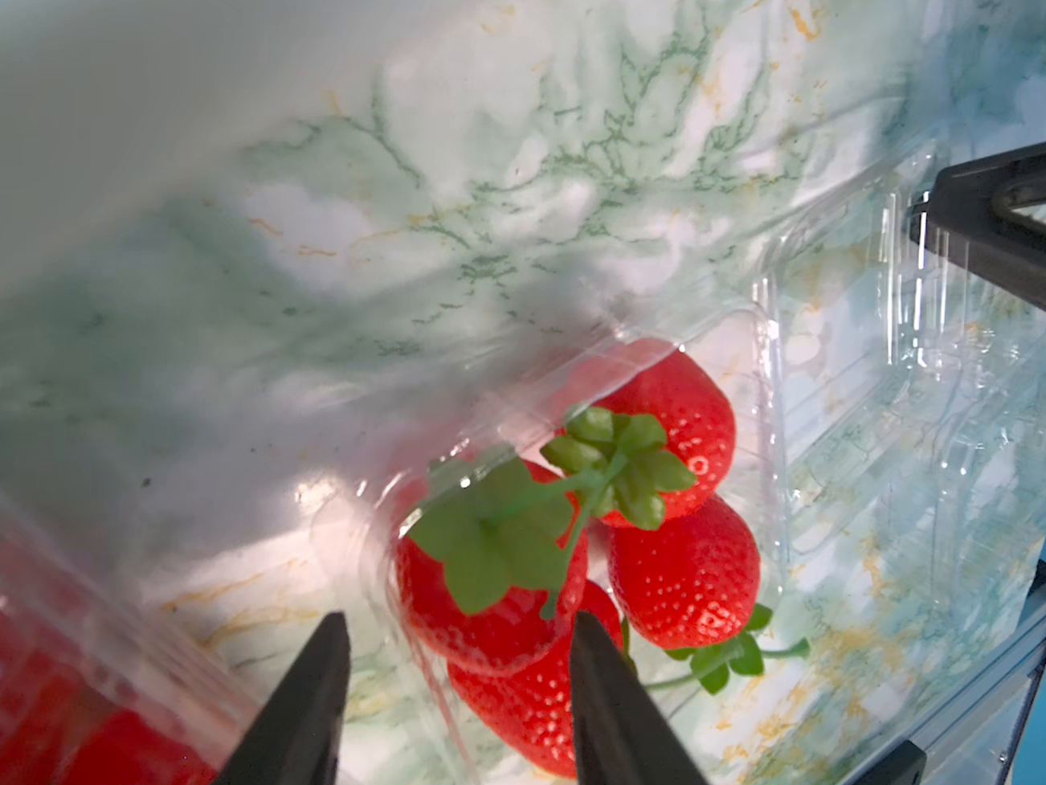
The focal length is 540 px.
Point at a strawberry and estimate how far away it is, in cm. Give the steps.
Position in the image: (689, 568)
Edges: (619, 602), (759, 554)
Span in the image = sqrt((759 - 619)^2 + (602 - 554)^2) = 148 px
True span ≈ 3.7 cm
Depth = focal length * true span / span in the image = 540 * 3.7 / 148 = 13.5 cm
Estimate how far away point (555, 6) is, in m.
0.110
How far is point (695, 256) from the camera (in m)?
0.147
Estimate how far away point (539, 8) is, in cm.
10.9
